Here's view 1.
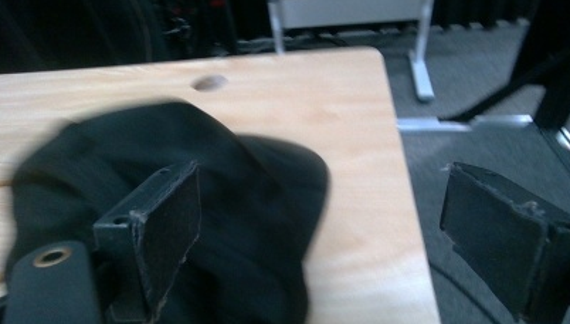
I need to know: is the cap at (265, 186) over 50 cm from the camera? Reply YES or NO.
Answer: NO
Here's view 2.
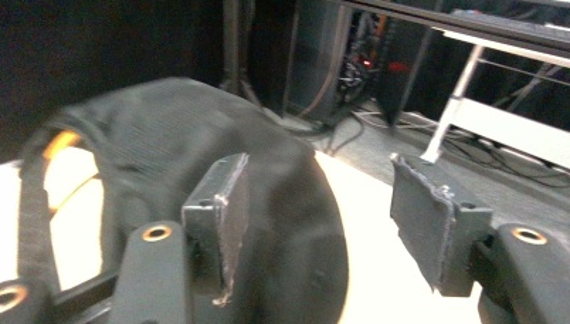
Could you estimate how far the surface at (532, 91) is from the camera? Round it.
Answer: Its depth is about 159 cm.
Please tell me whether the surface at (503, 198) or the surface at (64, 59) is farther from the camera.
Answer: I'd go with the surface at (503, 198).
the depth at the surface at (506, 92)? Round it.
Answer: It's 165 cm away.
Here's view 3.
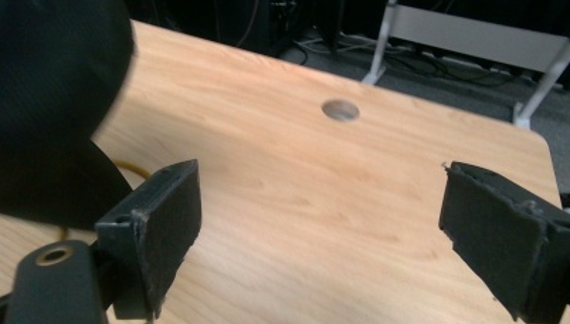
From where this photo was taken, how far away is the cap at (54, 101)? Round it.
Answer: 13 cm, roughly.
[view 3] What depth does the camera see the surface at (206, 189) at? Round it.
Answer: The camera is 30 cm from the surface at (206, 189).
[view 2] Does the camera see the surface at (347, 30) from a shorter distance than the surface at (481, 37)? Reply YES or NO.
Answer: NO
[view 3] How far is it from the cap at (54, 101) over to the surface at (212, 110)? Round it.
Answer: About 27 cm apart.
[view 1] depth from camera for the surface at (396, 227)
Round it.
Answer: Roughly 23 cm from the viewpoint.
